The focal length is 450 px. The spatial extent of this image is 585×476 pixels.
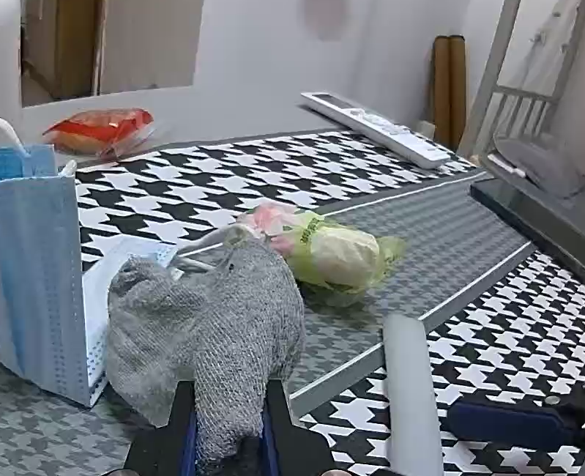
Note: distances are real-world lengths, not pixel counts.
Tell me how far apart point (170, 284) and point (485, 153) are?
1577mm

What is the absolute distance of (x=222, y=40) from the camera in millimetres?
1329

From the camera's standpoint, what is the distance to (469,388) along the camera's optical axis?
0.684 ft

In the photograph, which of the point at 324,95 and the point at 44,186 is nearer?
the point at 44,186

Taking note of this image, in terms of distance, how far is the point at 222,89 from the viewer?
1.752 ft

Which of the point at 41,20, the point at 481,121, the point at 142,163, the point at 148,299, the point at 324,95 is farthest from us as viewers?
the point at 41,20

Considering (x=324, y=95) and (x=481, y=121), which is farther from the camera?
(x=481, y=121)

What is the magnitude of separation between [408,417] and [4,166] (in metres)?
0.177

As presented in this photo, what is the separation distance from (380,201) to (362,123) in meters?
0.153

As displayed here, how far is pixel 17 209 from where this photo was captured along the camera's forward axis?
11.3 centimetres

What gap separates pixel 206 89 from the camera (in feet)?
1.711

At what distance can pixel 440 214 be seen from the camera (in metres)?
0.367

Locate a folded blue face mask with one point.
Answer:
[27,274]

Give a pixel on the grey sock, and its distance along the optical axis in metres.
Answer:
[206,325], 0.121 metres

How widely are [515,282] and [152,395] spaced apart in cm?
28.0

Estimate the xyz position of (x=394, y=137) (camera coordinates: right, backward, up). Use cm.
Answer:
(10.8, -45.9, 10.6)

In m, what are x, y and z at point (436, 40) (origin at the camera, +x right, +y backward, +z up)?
(0.764, -2.086, 1.014)

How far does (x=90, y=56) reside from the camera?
7.871ft

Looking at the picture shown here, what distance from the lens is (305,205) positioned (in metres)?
0.324
